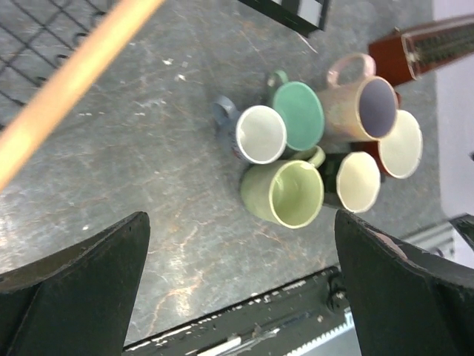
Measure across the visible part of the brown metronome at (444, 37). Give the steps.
True size ≈ 7.2 cm
Edge pixels: (437, 20), (454, 61)
Size in pixels = sqrt((454 - 437)^2 + (61 - 20)^2) = 44 px
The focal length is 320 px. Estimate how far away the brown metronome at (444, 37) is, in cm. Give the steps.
Depth = focal length * true size / size in pixels = 320 * 7.2 / 44 = 52.4 cm
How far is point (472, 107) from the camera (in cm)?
68.1
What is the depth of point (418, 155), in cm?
55.2
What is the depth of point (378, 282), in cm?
10.0
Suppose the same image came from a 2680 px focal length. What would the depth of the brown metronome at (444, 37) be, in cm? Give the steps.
Depth = focal length * true size / size in pixels = 2680 * 7.2 / 44 = 438.5 cm
